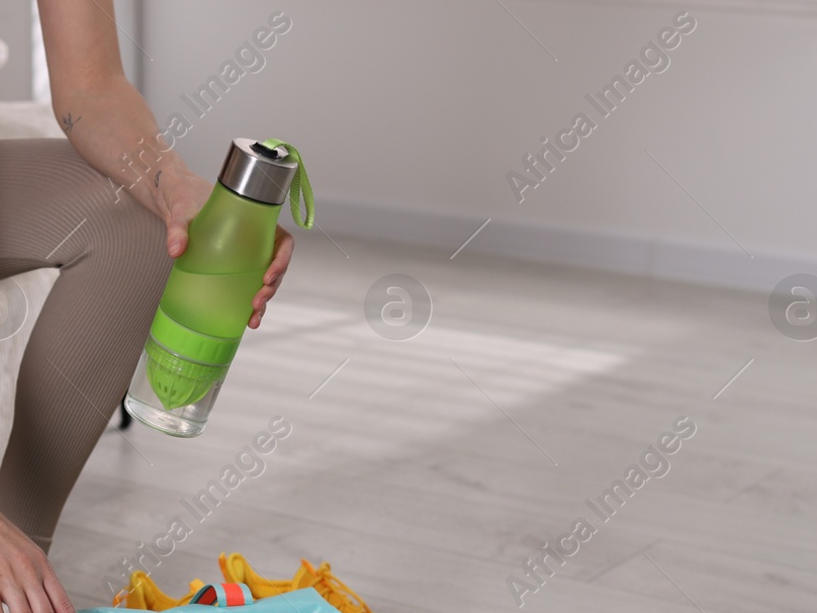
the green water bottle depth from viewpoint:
173 centimeters.
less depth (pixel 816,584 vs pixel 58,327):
Pixel 58,327.
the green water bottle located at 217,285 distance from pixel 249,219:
6 centimeters.
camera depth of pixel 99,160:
190 centimeters.
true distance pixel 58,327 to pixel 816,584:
91 centimeters.
